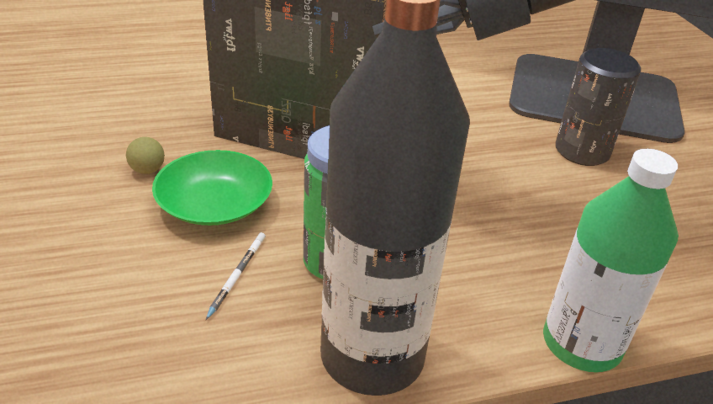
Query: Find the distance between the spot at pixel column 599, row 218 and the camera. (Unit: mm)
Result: 509
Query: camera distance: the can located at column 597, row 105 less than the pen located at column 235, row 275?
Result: No.
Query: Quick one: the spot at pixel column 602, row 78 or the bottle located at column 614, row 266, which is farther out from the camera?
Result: spot at pixel column 602, row 78
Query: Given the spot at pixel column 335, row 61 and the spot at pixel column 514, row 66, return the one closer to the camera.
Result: spot at pixel column 335, row 61
